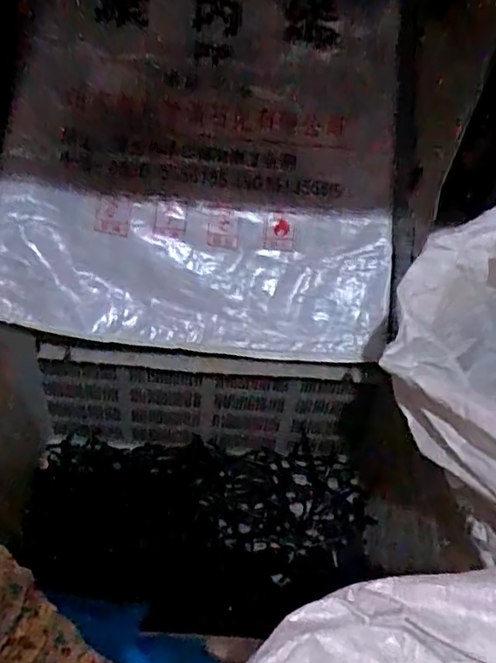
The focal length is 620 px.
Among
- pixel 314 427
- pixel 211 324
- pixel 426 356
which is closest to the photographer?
pixel 426 356

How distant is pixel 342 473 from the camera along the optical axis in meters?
1.001

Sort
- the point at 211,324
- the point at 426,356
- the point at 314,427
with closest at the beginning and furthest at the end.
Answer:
the point at 426,356, the point at 211,324, the point at 314,427

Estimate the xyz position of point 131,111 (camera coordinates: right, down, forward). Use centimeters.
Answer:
(-17.0, -31.7, 91.3)

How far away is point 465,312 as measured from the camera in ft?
2.339

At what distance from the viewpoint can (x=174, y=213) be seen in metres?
0.903

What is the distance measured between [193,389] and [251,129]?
397 millimetres

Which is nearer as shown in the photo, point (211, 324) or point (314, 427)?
point (211, 324)

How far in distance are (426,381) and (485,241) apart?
7.08 inches

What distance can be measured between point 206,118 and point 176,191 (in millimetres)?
113

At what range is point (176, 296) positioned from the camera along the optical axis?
880mm

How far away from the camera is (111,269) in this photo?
2.848 ft

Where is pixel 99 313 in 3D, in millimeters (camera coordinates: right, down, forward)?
(-206, -25, 856)

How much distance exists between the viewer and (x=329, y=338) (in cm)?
88.6

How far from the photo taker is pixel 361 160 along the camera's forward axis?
3.035ft

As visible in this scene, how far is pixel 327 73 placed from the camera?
32.09 inches

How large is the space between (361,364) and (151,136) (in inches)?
17.86

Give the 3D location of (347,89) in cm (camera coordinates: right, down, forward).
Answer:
(12.7, -30.8, 82.0)

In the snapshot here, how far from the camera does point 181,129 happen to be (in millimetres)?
936

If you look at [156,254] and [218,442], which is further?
[218,442]

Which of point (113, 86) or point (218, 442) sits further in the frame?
point (218, 442)

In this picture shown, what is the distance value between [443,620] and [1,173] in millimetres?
802

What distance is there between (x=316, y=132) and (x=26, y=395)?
1.920 feet
